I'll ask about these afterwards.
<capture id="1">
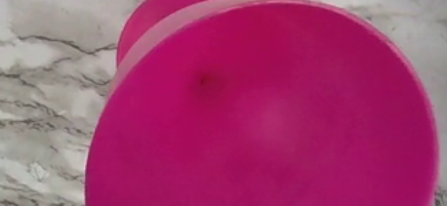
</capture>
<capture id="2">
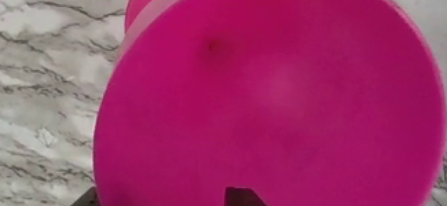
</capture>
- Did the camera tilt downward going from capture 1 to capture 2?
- Yes.
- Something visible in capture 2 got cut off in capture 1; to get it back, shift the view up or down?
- Down.
